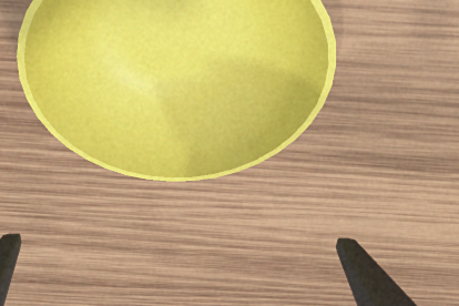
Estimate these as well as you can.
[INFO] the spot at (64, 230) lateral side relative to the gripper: left
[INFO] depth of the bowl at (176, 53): 25 cm
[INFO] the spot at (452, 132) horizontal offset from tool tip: right by 17 cm
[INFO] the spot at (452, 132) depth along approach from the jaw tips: 13 cm
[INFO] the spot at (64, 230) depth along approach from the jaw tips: 16 cm
